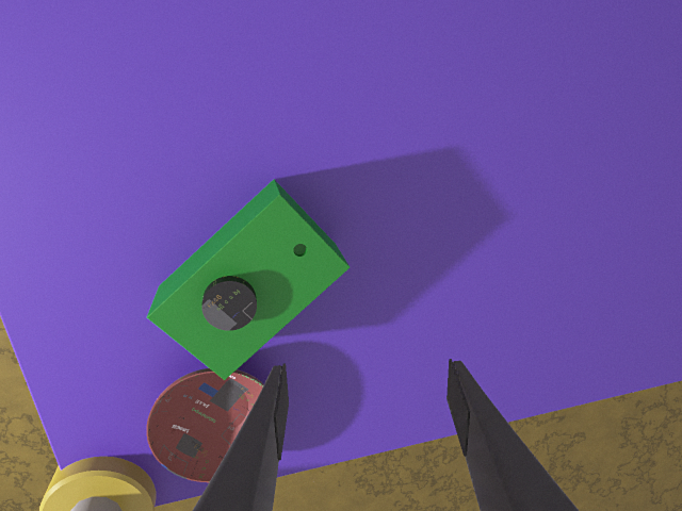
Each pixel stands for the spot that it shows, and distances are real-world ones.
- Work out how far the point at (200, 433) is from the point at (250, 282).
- around 0.174 metres
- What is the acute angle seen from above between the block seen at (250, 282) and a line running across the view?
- around 41°
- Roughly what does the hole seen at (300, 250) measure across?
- around 0.009 metres
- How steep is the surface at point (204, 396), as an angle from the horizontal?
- around 0°
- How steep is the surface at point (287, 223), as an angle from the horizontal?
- around 0°
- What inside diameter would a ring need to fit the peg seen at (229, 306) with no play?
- around 0.036 metres
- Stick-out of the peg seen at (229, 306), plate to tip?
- around 0.010 metres
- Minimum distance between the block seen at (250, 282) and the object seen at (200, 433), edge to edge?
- around 0.008 metres
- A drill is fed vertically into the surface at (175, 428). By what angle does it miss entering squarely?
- around 35°
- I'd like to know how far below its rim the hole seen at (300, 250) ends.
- around 0.004 metres
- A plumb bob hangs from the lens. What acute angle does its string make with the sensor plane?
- around 69°
